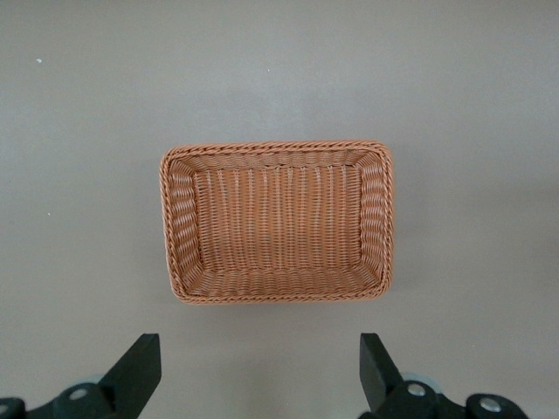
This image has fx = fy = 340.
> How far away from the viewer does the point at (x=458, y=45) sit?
53 cm
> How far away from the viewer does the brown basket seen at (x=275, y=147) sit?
49 cm
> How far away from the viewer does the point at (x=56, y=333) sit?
60 cm
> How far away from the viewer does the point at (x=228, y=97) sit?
54 cm
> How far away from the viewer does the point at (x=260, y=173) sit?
55 cm
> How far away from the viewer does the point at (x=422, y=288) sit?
59 cm
